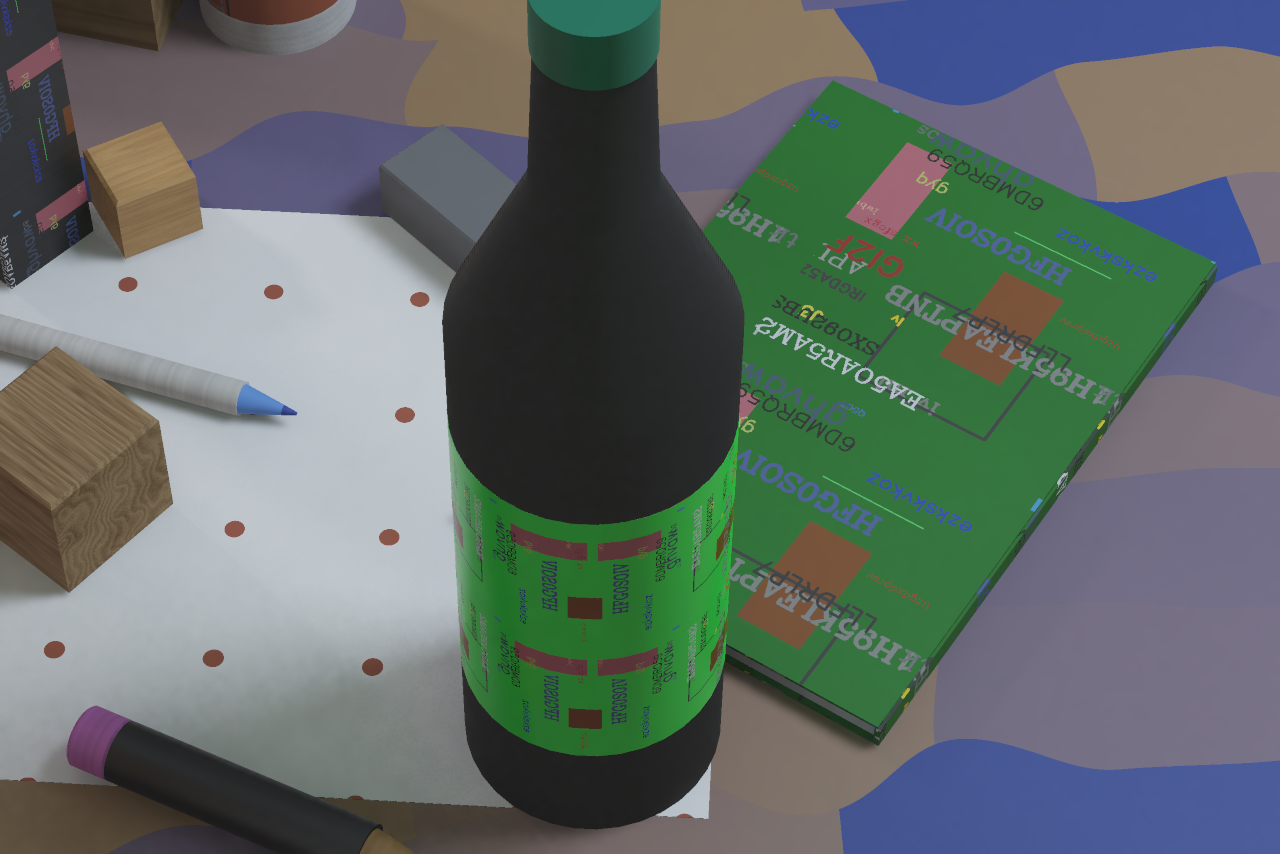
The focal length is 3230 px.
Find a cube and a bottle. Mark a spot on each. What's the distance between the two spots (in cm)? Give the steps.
Cube: at (143, 189), depth ~ 104.7 cm
Bottle: at (593, 446), depth ~ 79.1 cm
Difference in the image plane ~ 17.0 cm
Depth difference = 104.7 - 79.1 = 25.6 cm
Distance = sqrt(difference in the image plane**2 + depth difference**2) = sqrt(17.0**2 + 25.6**2) = 30.7 cm
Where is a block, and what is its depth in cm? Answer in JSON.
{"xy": [75, 469], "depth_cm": 95.7}
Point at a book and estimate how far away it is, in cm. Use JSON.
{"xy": [914, 389], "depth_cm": 102.4}
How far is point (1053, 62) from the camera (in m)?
1.126
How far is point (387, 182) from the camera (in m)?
1.064
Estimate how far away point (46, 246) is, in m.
1.057
